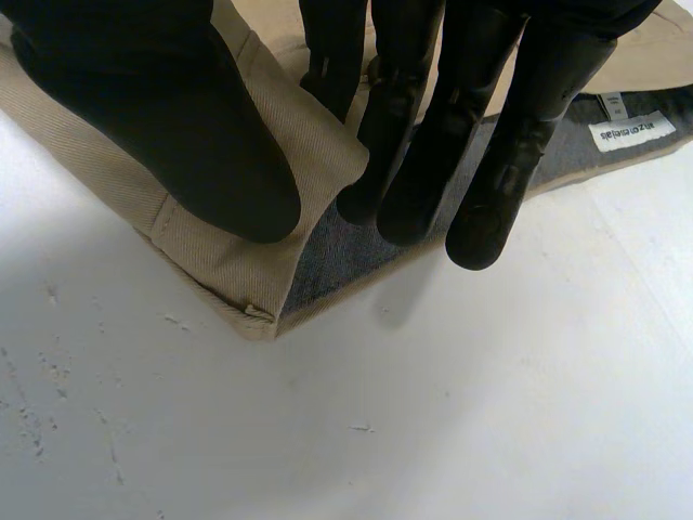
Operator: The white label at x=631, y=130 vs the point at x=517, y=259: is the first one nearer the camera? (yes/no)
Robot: no
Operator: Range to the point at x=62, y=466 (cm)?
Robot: 10.7
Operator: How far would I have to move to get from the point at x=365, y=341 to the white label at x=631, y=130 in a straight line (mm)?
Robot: 213
